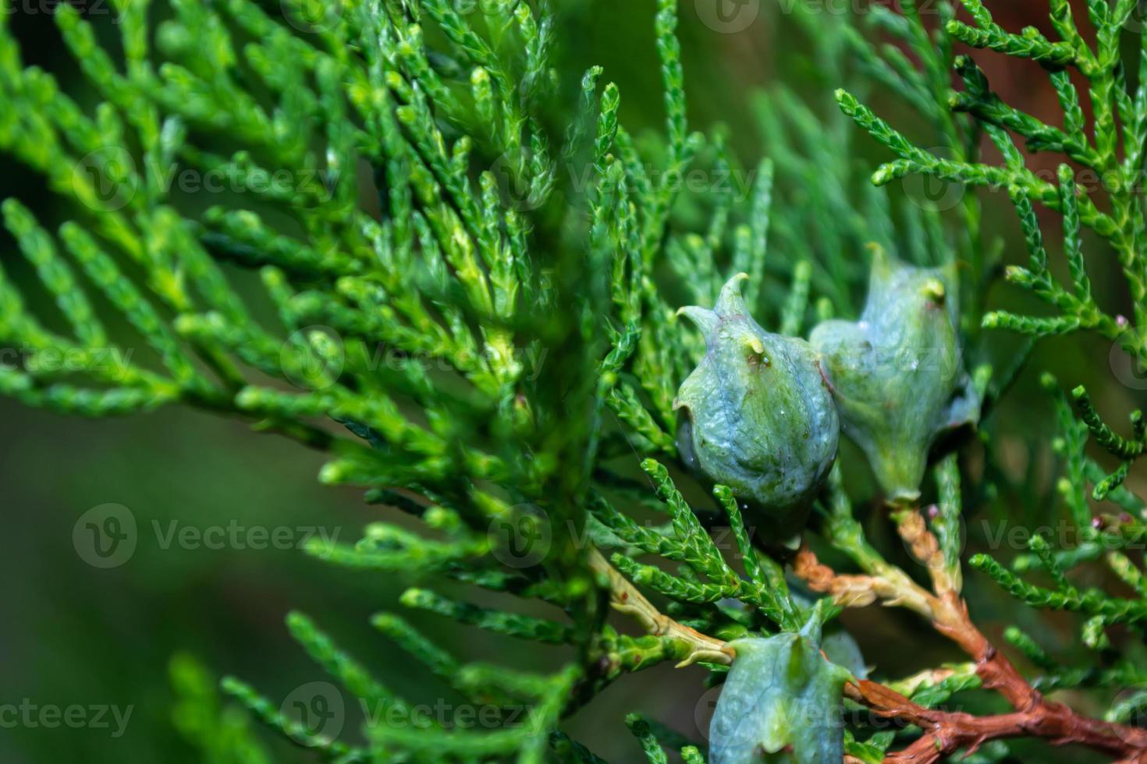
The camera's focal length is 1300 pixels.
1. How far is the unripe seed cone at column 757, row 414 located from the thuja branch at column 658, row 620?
0.6 inches
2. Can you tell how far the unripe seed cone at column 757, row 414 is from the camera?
3.4 inches
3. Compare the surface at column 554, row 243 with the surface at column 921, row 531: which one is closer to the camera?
The surface at column 554, row 243
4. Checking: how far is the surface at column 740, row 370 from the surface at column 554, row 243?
0.6 inches
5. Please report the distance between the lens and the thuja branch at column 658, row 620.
3.6 inches
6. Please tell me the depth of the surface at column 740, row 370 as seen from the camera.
3.4 inches
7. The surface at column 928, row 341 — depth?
3.7 inches
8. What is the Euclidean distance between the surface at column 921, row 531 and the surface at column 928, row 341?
0.6 inches
